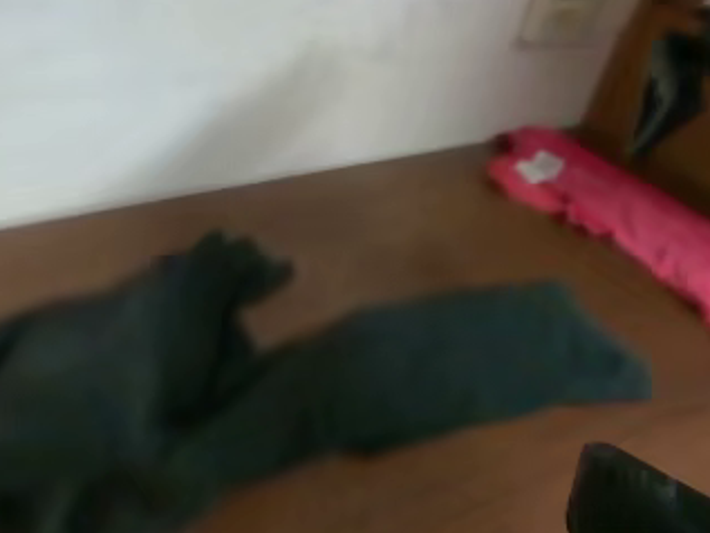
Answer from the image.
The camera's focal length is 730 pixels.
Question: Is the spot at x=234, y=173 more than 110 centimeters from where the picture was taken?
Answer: nope

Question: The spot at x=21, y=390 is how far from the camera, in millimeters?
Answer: Roughly 383 millimeters from the viewpoint.

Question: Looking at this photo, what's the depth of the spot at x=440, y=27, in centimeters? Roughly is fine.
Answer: Somewhere near 82 centimeters.

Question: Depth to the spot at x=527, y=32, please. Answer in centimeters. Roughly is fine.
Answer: Depth: 92 centimeters.

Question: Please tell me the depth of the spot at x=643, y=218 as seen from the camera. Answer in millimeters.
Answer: That's 880 millimeters.

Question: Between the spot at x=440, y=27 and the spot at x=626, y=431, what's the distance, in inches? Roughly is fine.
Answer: Roughly 18 inches in a straight line.

